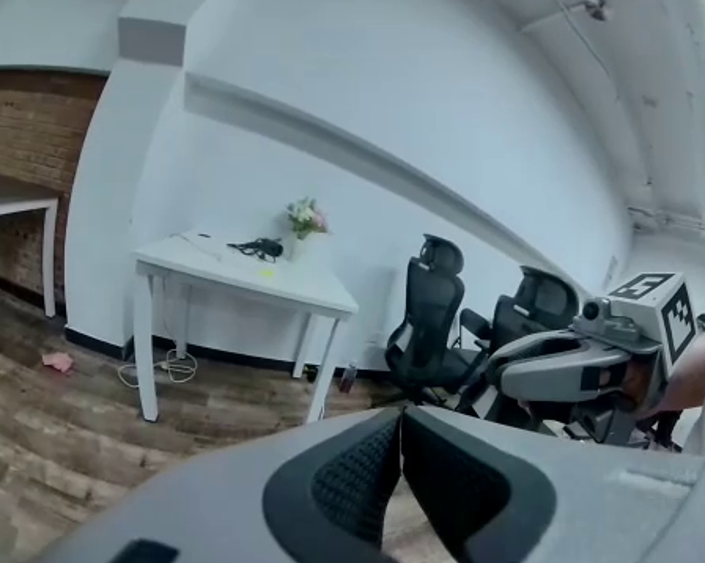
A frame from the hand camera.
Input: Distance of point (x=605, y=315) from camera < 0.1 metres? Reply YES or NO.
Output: NO.
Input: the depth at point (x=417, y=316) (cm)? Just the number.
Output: 135.4
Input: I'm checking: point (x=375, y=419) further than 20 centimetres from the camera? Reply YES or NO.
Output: NO.
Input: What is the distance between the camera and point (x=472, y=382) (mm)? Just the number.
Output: 1143
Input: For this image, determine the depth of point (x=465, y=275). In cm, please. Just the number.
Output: 183.9
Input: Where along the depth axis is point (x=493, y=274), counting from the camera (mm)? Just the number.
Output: 1926
